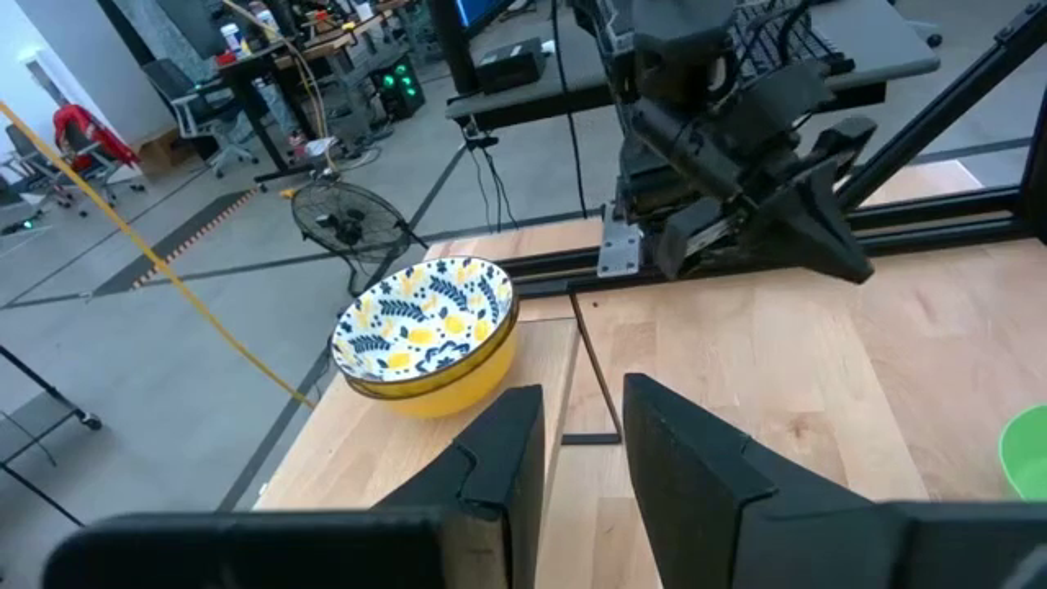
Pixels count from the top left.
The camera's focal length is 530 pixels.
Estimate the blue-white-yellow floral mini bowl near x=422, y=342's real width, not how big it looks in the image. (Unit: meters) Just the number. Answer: 0.109
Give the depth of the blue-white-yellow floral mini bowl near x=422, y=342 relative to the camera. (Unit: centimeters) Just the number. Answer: 37.2
